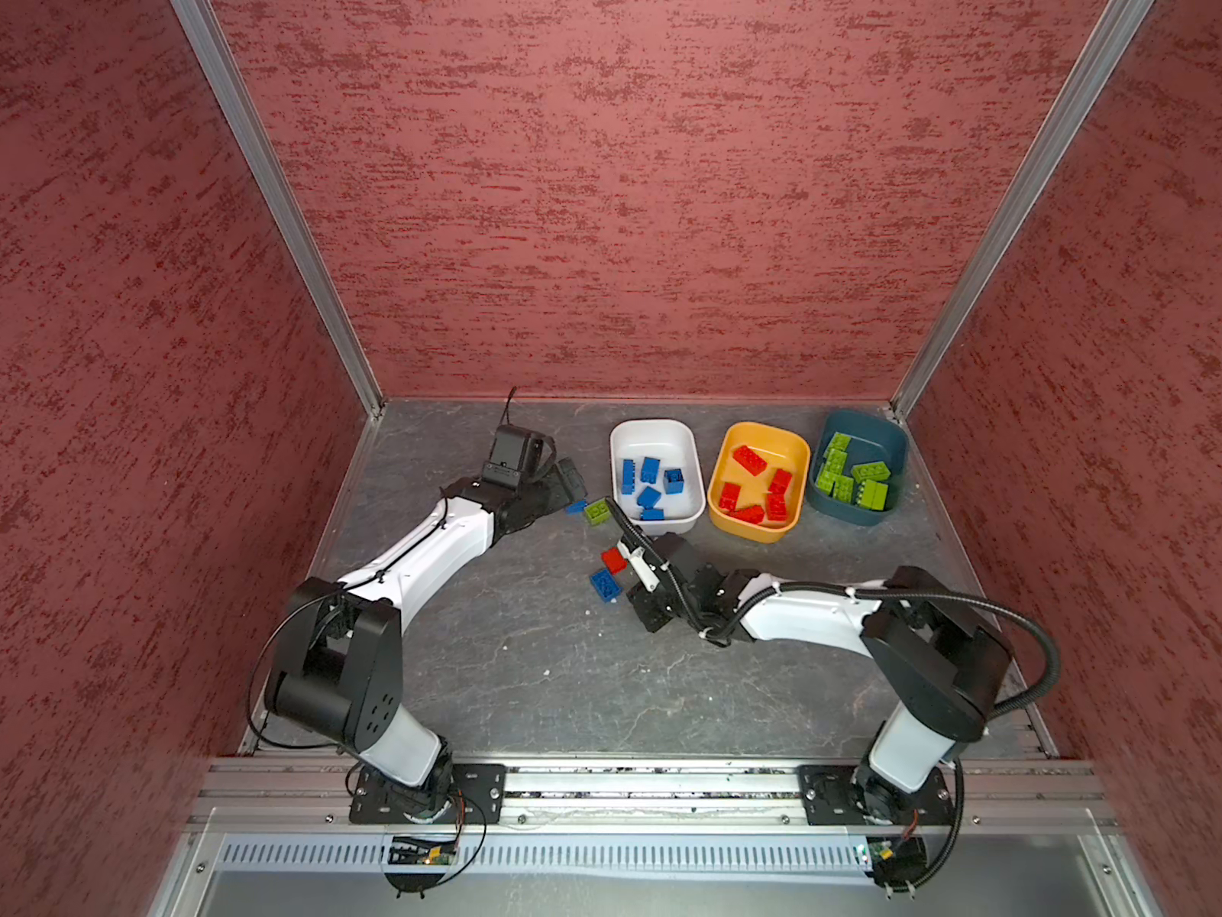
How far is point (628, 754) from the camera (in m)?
0.80
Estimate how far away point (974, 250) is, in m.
0.99
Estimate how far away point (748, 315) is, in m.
1.09
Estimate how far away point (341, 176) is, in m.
0.89
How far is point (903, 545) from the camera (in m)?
1.02
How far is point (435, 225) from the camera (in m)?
0.95
